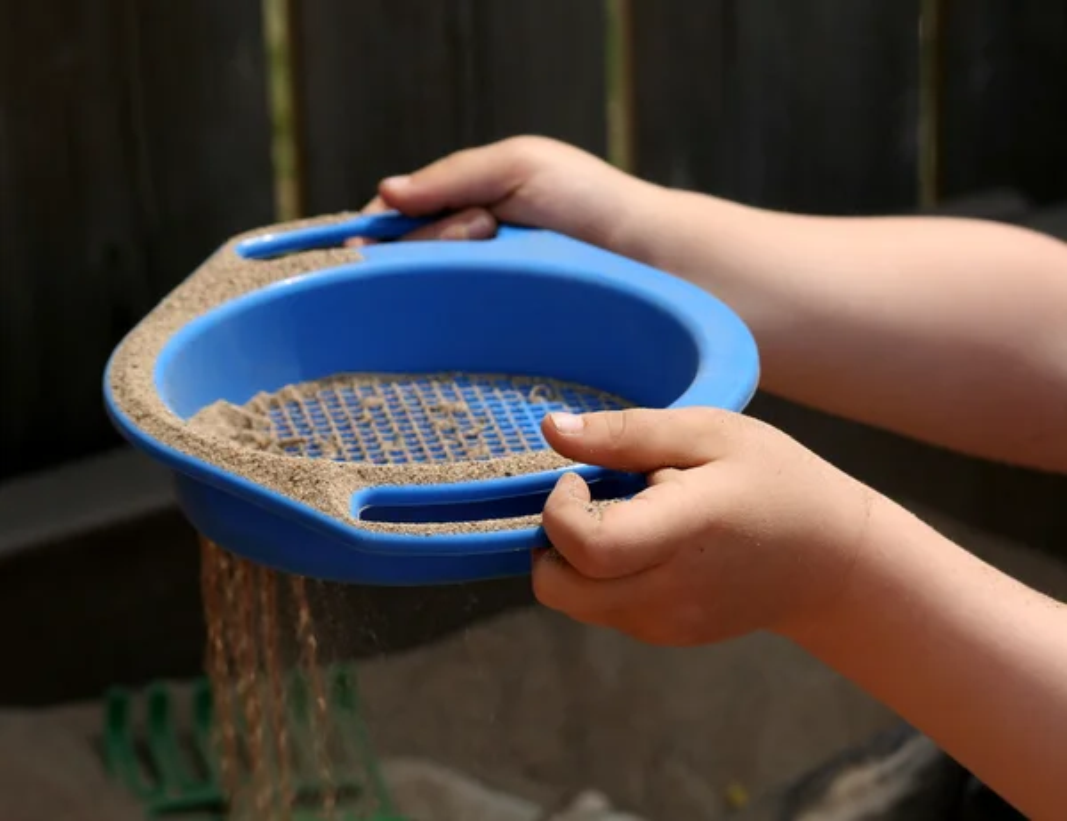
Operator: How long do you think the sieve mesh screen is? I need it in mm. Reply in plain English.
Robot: In the real world, the longest dimension of the sieve mesh screen is about 144 millimetres.
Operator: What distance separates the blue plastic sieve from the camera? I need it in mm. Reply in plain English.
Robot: Along the camera's viewing axis, the blue plastic sieve is 872 millimetres out.
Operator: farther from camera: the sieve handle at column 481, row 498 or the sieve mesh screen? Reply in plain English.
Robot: Out of the sieve handle at column 481, row 498 and the sieve mesh screen, the one further from the camera is the sieve mesh screen.
